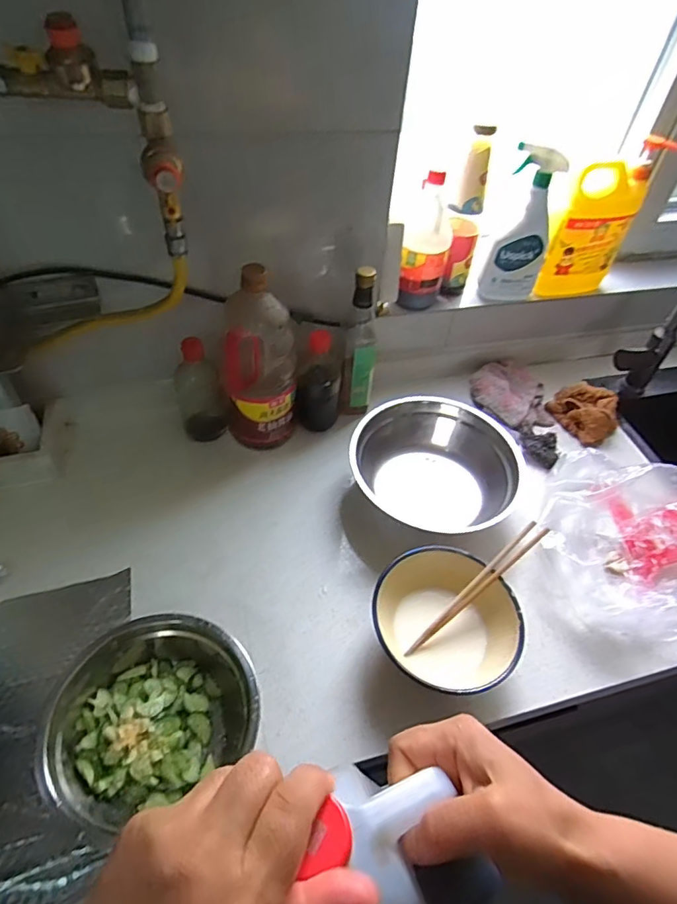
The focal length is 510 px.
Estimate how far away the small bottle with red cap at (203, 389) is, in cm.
80.1
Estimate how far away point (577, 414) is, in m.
0.89
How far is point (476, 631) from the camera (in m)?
0.58
